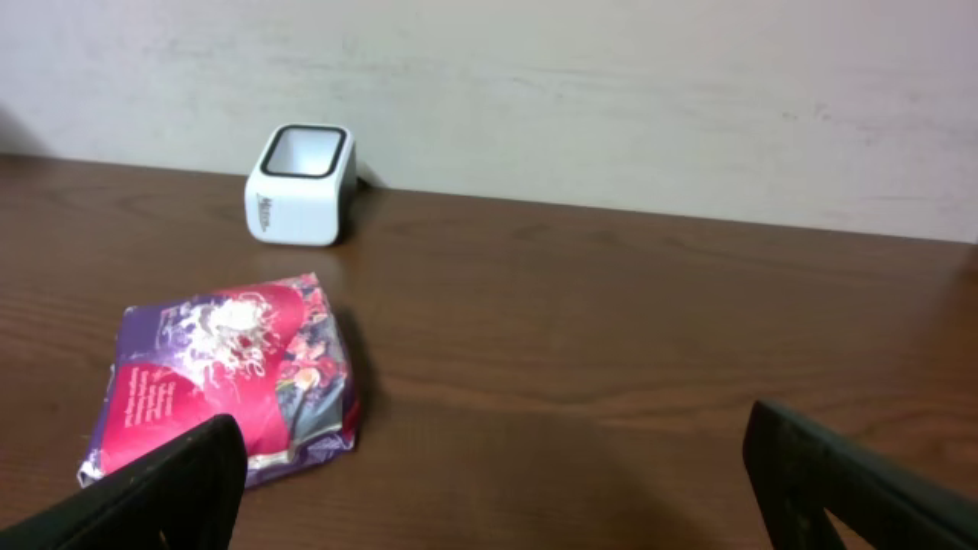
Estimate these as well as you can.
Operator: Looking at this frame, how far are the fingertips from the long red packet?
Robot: Looks like 211 millimeters.
